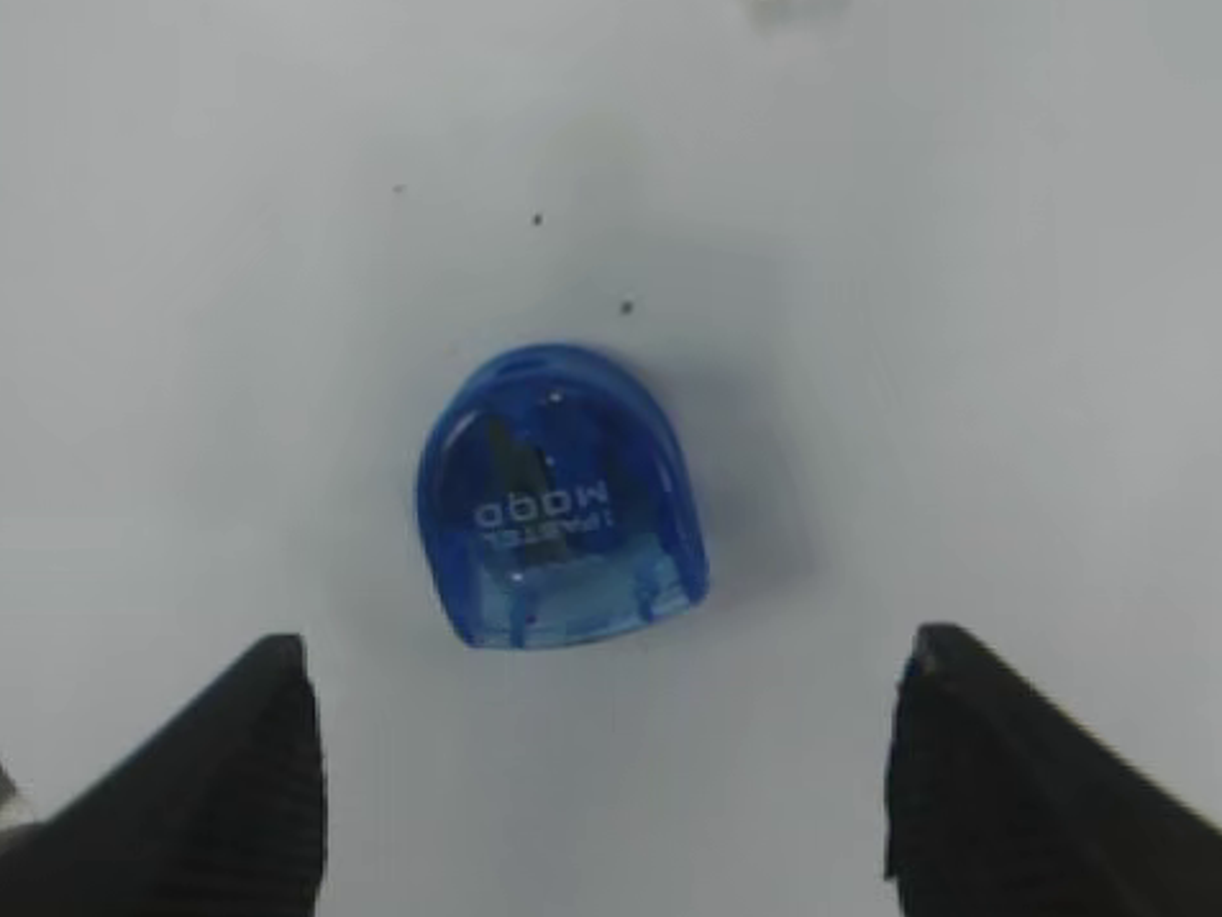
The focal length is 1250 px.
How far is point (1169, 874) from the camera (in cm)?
7.7
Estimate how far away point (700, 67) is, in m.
0.168
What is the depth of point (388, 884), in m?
0.202
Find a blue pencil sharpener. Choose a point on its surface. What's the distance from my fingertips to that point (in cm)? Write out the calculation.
Where the fingertips would meet: at (600, 665), depth ≈ 12.1 cm
Blue pencil sharpener: at (559, 498), depth ≈ 16.5 cm
Ahead = object depth − fingertip depth = 16.5 − 12.1 = 4.4 cm
Right of the fingertips ≈ -0.6 cm
Down from the fingertips ≈ -1.3 cm
Total distance = √(ahead² + right² + down²) = √(4.4² + (-0.6)² + (-1.3)²) = 4.6 cm
